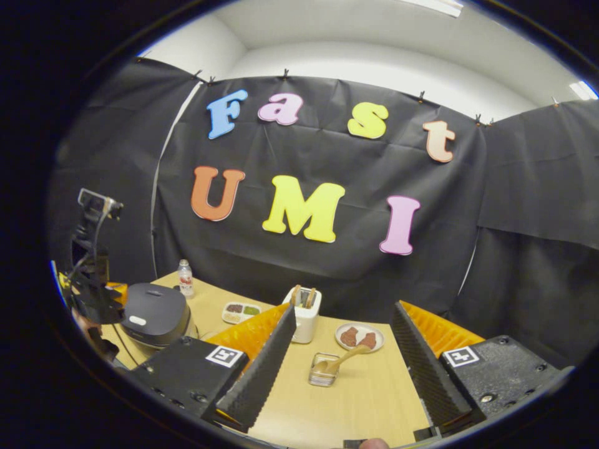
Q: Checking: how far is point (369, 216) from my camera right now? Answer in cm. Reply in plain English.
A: Roughly 90 centimetres from the viewpoint.
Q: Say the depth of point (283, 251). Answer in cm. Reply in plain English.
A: Maybe 97 centimetres.
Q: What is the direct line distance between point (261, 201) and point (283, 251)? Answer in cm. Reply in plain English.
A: Just about 30 centimetres.
